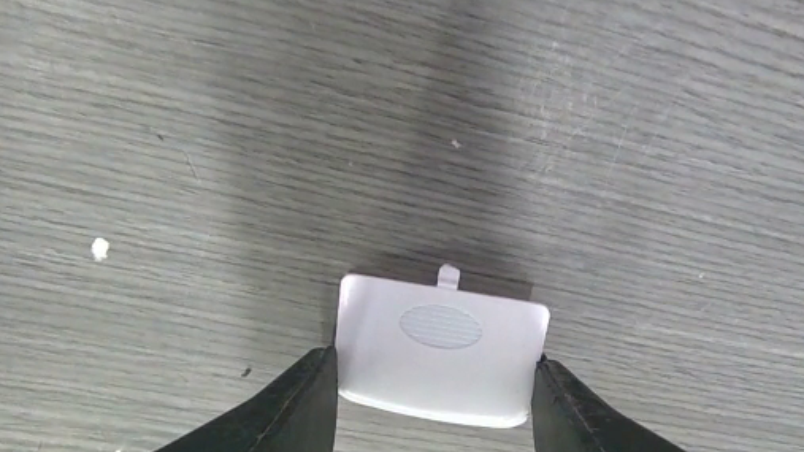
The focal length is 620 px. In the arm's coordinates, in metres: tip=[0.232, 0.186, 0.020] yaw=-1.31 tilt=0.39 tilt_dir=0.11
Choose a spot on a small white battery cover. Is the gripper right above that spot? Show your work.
Small white battery cover: pixel (441, 360)
Where the gripper would land: (434, 366)
Offset right in the image ≈ 0.001 m
Offset up in the image ≈ 0.007 m
Image right, in the arm's axes = (cos(yaw), sin(yaw)) = (cos(-1.31), sin(-1.31)) = (0.258, -0.966)
Image up, in the arm's axes = (-sin(yaw), cos(yaw)) = (0.966, 0.258)
Move = offset right × image right + offset up × image up = 0.001 × (0.258, -0.966) + 0.007 × (0.966, 0.258) = (0.007, 0.001) m
Goal = tip + move = (0.232, 0.186) + (0.007, 0.001) = (0.239, 0.187) m
Distance to move = √(0.007² + 0.001²) = 0.007 m
Lined up (within 0.02 m)? 0.007 < 0.02, so yes
